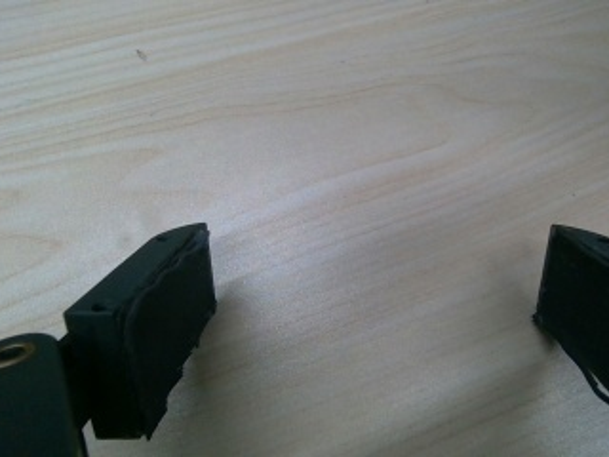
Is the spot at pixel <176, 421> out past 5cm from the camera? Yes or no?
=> Yes
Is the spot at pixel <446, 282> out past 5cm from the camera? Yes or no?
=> Yes
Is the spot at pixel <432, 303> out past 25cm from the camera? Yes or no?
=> No
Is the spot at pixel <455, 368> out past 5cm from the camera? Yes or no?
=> Yes
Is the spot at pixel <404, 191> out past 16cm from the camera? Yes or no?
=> No
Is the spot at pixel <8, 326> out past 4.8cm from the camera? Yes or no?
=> Yes
